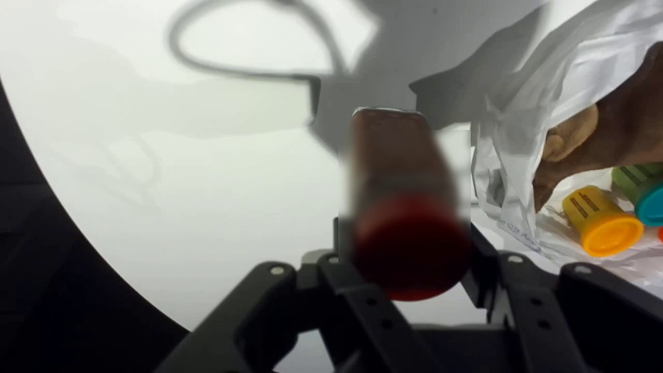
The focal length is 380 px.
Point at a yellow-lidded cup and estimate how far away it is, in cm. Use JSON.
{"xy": [611, 229], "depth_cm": 34.0}
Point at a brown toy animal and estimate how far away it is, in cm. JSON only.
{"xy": [624, 141], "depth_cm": 27.9}
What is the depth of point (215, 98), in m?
0.310
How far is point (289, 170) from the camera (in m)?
0.359
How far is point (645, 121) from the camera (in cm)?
27.2
